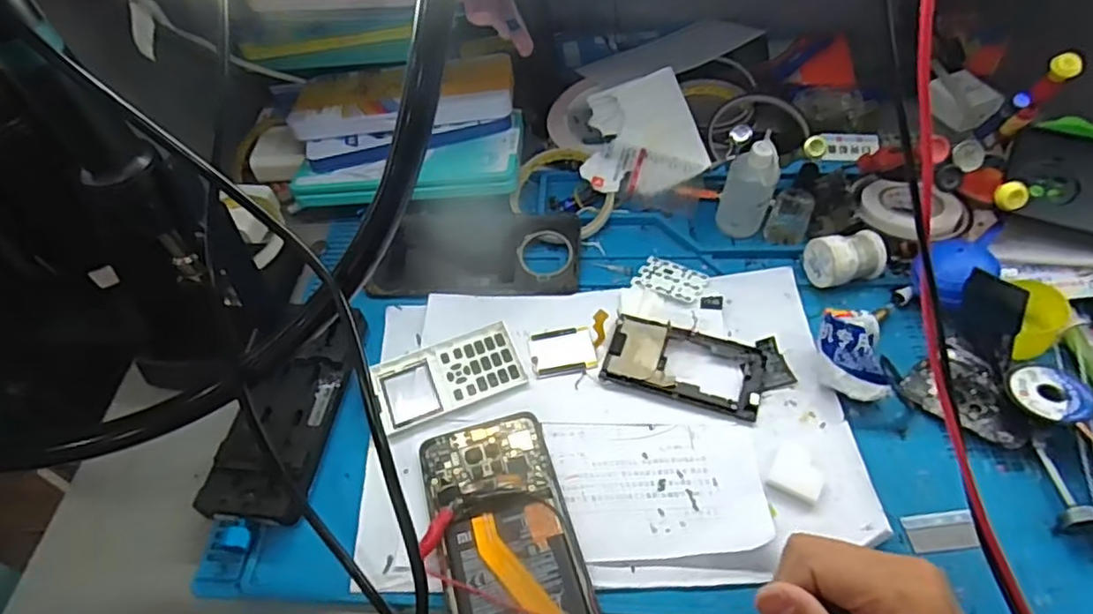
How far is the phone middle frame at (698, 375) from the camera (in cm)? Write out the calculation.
Opposite edges: (613, 329), (795, 383)
Real size ≈ 12.6 cm
Size in the image = √((795 - 613)² + (383 - 329)²) = 190 px
Focal length ≈ 640 px
Depth = focal length × real size / size in the image = 640 × 12.6 / 190 = 42.4 cm
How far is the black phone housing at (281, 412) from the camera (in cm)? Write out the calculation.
Opposite edges: (334, 321), (242, 518)
Real size ≈ 14.1 cm
Size in the image = √((334 - 242)² + (518 - 321)²) = 217 px
Depth = focal length × real size / size in the image = 640 × 14.1 / 217 = 41.6 cm
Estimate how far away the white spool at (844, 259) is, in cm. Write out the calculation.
Opposite edges: (802, 266), (887, 252)
Real size ≈ 6.1 cm
Size in the image = √((887 - 802)² + (266 - 252)²) = 86 px
Depth = focal length × real size / size in the image = 640 × 6.1 / 86 = 45.4 cm
